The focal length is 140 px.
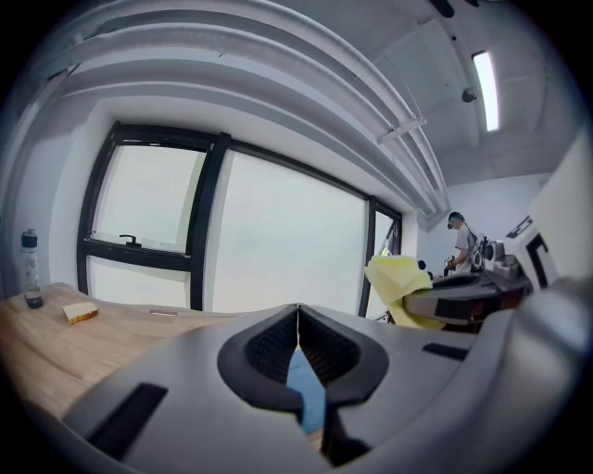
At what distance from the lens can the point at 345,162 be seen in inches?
40.49

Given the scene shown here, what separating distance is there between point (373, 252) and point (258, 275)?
51.13 inches

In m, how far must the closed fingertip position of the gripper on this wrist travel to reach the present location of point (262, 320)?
0.043

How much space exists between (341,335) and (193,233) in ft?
3.054

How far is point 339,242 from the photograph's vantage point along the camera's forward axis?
54.25 inches

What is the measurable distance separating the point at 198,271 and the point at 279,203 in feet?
2.472

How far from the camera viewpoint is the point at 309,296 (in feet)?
3.968

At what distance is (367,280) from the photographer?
146.6 centimetres

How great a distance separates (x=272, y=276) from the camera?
3.476ft

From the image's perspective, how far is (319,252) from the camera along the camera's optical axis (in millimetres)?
1259

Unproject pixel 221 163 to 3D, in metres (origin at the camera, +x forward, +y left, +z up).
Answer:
(0.801, 0.483, 0.485)

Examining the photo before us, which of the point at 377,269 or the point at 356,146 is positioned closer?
the point at 377,269

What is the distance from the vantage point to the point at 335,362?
2.45 inches

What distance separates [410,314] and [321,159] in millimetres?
1172

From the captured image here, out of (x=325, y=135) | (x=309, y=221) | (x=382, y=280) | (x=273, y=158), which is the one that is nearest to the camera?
(x=382, y=280)

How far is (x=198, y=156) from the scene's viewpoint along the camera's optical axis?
78.7 centimetres

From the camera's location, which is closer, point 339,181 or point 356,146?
point 356,146

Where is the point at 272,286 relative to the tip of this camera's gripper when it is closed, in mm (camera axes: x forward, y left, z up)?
(948, 183, -341)

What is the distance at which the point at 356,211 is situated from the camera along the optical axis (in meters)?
1.513

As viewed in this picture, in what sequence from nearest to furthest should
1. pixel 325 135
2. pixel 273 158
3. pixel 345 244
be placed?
pixel 325 135 → pixel 273 158 → pixel 345 244

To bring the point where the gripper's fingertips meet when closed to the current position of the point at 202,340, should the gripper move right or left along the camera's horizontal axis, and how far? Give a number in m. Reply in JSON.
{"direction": "left", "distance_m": 0.051}

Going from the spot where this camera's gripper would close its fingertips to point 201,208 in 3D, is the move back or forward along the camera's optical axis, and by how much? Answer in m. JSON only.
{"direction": "forward", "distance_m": 0.637}

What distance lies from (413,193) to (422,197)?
223mm

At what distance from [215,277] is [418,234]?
256.1cm

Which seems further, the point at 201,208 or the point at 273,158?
the point at 273,158

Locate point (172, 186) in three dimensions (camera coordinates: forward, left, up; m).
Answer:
(0.726, 0.814, 0.334)

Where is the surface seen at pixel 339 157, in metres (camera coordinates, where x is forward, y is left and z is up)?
(0.983, -0.347, 0.618)
